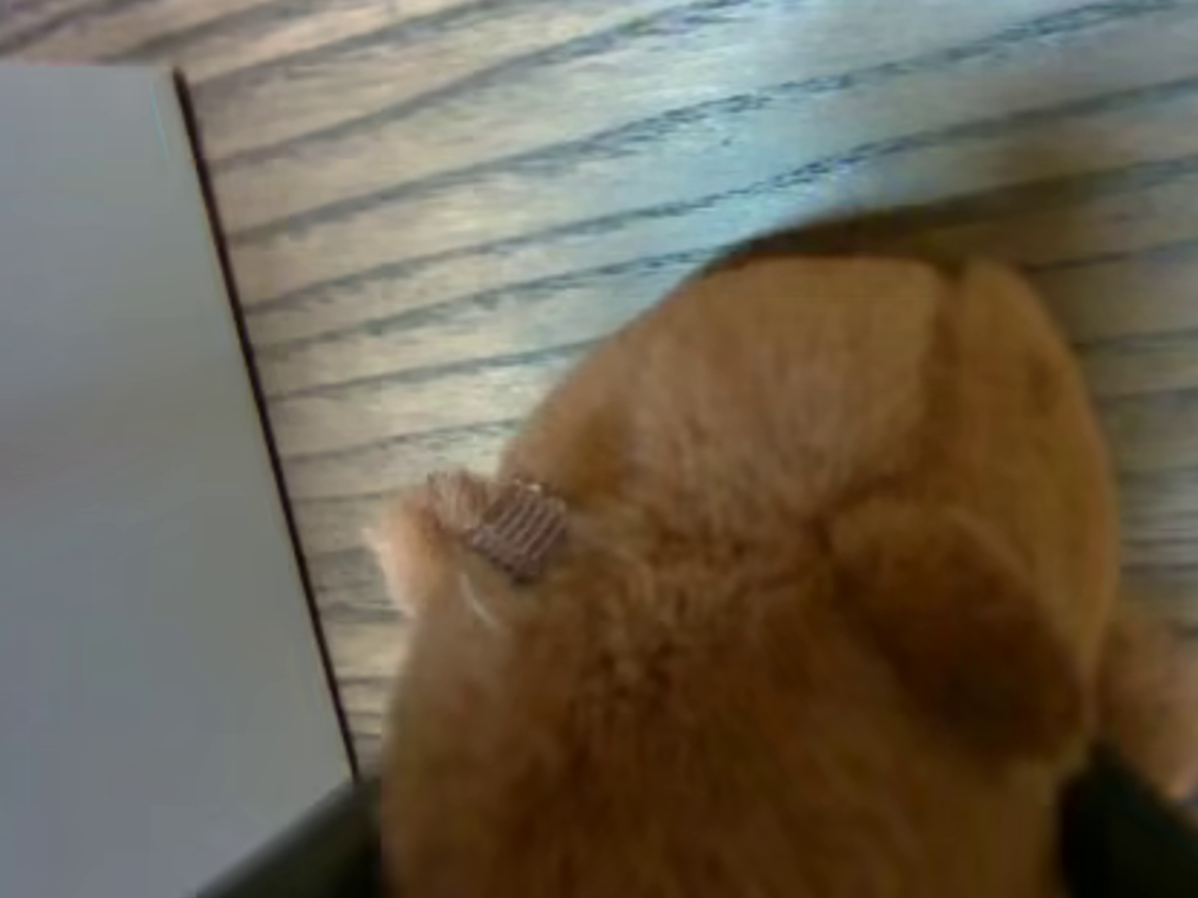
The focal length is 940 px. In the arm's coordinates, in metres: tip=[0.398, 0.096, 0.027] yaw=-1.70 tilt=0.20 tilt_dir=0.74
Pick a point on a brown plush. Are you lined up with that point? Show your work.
Brown plush: pixel (746, 723)
Where the gripper would land: (784, 563)
Gap right in the image ≈ 0.004 m
Gap up in the image ≈ 0.018 m, ignoring height (the point only appears below the landing spot because of the viewpoint)
Image right, in the arm's axes = (cos(yaw), sin(yaw)) = (cos(-1.70), sin(-1.70)) = (-0.129, -0.992)
Image up, in the arm's axes = (-sin(yaw), cos(yaw)) = (0.992, -0.129)
Move = gap right * image right + gap up * image up = 0.004 * (-0.129, -0.992) + 0.018 * (0.992, -0.129) = (0.017, -0.006) m
New position = tip + move = (0.398, 0.096) + (0.017, -0.006) = (0.415, 0.090) m
Distance to move = sqrt(0.017^2 + (-0.006)^2) = 0.018 m
Lined up (within 0.02 m)? 0.018 < 0.02, so yes
